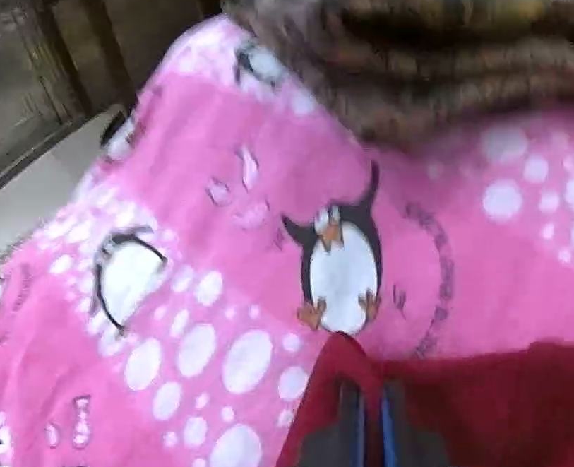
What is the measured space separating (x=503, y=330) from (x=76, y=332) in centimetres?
18.9

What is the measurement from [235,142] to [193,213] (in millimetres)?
38

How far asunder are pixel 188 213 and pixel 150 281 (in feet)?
0.117

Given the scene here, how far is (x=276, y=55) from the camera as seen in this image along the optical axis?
0.193m

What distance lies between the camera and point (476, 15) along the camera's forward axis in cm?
12.3

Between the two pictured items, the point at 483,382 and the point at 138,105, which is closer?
the point at 483,382

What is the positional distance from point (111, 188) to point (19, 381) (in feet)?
0.400

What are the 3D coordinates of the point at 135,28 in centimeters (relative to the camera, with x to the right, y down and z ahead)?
(-74.2, -96.7, 180.0)

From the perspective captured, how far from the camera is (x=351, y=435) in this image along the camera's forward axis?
8.9 centimetres

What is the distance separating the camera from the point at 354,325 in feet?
0.455

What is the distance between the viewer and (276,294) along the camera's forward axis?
0.521 feet

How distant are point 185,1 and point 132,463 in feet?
7.150

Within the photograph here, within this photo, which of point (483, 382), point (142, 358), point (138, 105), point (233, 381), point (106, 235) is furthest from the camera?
point (138, 105)

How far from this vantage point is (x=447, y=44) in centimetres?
13.0

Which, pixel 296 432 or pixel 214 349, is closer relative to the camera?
pixel 296 432

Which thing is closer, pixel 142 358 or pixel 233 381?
pixel 233 381

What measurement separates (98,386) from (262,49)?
0.598 ft

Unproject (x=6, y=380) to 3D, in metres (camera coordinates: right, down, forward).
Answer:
(-0.154, 0.071, 0.187)

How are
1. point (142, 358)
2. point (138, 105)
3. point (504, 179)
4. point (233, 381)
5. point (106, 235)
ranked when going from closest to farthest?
point (504, 179)
point (233, 381)
point (142, 358)
point (106, 235)
point (138, 105)

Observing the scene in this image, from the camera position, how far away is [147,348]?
0.575 feet

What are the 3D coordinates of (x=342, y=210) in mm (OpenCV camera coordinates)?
(20, -8, 156)

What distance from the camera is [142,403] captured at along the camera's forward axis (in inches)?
6.39

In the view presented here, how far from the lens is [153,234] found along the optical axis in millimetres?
207
